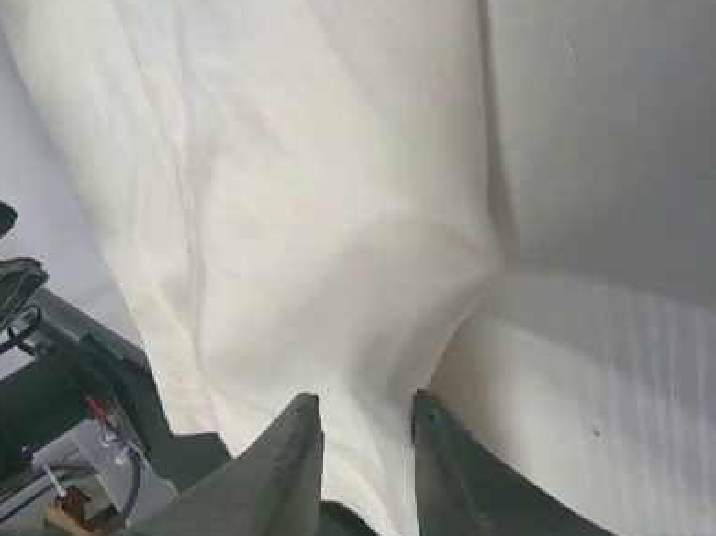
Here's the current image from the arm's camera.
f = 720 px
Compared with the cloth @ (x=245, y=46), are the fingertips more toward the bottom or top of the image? Bottom.
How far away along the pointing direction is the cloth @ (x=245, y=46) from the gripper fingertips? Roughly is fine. 67 mm.
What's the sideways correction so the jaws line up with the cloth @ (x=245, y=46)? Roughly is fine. Left 28 mm.
